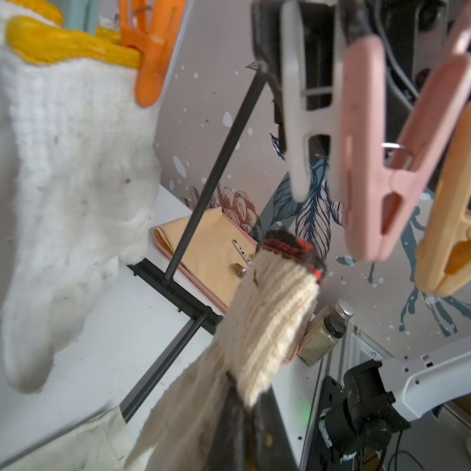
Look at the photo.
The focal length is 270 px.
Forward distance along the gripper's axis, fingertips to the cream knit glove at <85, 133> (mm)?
57
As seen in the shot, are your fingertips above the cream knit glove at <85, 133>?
no
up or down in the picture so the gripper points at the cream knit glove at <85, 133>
up
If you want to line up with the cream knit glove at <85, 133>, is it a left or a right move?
left
